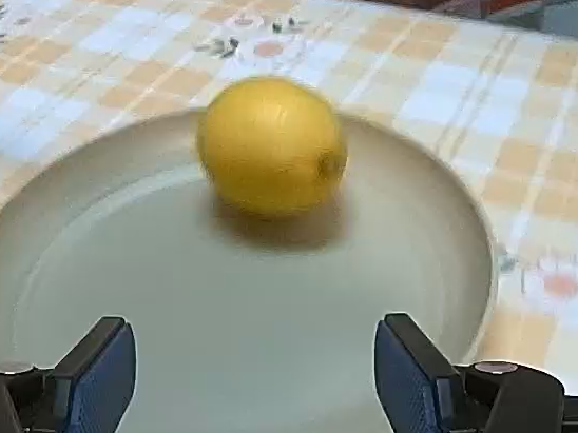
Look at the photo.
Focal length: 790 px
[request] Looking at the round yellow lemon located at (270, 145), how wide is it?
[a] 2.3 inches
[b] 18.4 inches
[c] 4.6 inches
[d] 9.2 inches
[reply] [a]
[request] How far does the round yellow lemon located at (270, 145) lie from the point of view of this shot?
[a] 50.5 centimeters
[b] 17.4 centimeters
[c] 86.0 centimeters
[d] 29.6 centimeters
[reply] [d]
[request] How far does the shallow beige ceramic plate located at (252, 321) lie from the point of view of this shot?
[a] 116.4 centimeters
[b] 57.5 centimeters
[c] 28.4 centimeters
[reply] [c]
